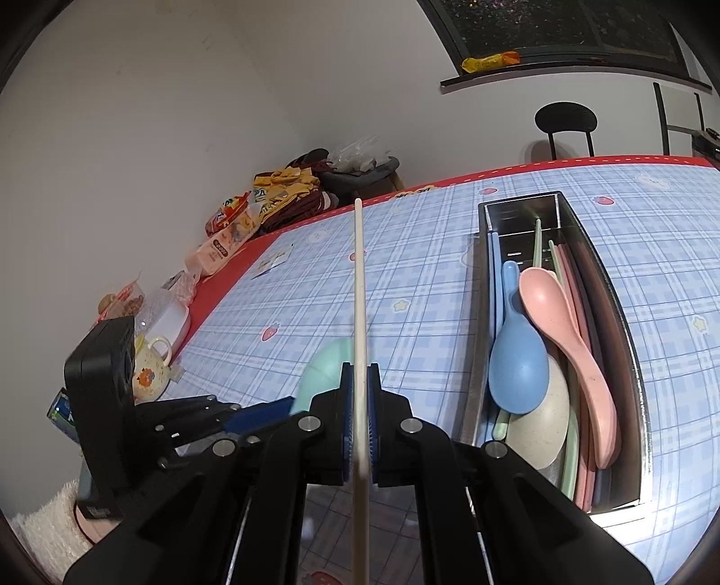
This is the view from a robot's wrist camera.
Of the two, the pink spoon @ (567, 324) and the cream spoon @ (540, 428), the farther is the pink spoon.
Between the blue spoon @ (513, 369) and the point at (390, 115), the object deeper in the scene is the point at (390, 115).
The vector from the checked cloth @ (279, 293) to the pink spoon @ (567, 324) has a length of 376 millimeters.
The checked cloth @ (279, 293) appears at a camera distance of 415 millimeters.
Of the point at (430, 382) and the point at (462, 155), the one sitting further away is the point at (462, 155).
